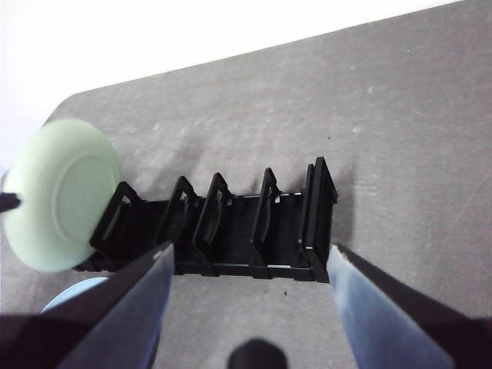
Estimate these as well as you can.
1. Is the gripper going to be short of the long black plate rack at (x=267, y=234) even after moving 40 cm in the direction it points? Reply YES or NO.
NO
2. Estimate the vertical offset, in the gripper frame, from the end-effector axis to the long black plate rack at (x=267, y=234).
The up/down move of the end effector in its own frame that lines it up with the long black plate rack at (x=267, y=234) is 13.9 cm down.
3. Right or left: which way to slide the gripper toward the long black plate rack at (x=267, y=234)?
It's right for the long black plate rack at (x=267, y=234).
